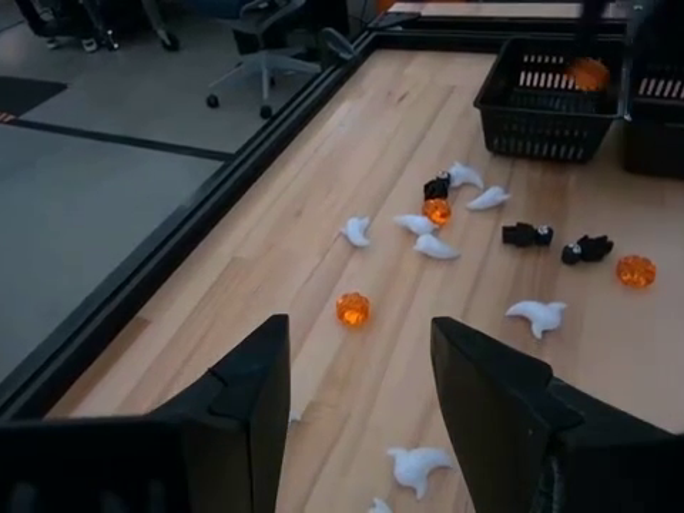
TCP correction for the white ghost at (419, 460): 0.031m right, then 0.122m down
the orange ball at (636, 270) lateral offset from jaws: 0.184m right
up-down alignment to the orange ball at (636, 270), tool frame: 0.053m down
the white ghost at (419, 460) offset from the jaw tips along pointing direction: 0.091m
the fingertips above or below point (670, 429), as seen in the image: above
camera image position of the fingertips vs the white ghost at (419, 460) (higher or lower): higher
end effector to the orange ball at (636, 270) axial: 0.185m
